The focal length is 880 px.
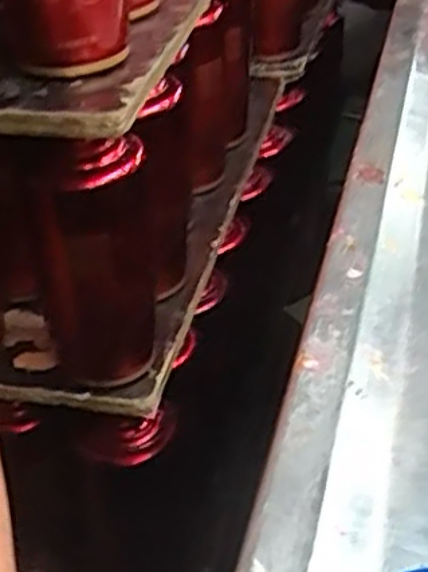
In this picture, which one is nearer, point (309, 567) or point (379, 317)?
point (309, 567)

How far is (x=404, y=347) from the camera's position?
15.67 inches

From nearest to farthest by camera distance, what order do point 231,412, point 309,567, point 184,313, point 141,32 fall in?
point 309,567 → point 141,32 → point 184,313 → point 231,412

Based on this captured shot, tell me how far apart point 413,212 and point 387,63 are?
0.602 feet

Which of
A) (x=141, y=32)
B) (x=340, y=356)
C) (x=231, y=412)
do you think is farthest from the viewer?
(x=231, y=412)

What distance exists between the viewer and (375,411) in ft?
1.199

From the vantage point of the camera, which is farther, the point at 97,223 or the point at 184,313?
the point at 184,313

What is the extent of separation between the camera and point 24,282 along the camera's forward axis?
27.32 inches

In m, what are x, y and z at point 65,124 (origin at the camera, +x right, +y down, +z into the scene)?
(-0.081, -0.087, 0.476)

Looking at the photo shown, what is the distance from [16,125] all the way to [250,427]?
1.503 ft

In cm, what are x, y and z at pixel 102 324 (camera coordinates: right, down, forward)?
(-7.4, 2.5, 57.8)

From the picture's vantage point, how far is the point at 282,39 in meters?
1.046

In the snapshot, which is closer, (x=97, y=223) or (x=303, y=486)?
(x=303, y=486)

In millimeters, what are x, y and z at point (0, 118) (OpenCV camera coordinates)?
(-119, -93, 486)

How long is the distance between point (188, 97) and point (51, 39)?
0.194 meters

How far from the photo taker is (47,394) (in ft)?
2.049

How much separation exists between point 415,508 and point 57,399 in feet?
1.158

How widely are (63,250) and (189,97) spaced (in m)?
0.197

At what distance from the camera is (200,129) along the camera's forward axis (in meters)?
0.733

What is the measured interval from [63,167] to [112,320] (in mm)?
115

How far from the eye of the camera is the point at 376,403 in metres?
0.369

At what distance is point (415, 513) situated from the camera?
32.2 centimetres

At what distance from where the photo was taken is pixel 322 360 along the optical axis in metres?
0.384
